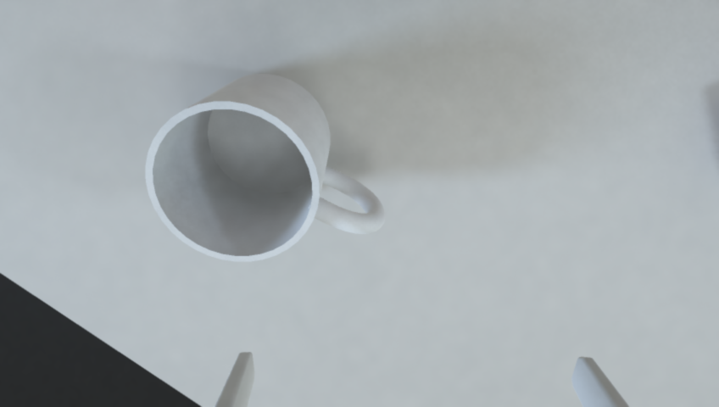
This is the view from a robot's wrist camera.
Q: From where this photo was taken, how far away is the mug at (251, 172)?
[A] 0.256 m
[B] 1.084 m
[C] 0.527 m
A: A
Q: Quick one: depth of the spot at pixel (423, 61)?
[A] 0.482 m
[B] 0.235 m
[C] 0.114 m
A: B
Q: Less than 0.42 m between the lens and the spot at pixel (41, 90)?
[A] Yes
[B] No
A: A
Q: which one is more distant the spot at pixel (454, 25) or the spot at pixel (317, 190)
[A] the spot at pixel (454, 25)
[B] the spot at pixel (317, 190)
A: A
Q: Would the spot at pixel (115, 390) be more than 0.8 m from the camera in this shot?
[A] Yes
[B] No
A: A
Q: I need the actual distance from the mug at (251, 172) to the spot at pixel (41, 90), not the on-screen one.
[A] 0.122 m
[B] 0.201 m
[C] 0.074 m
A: A
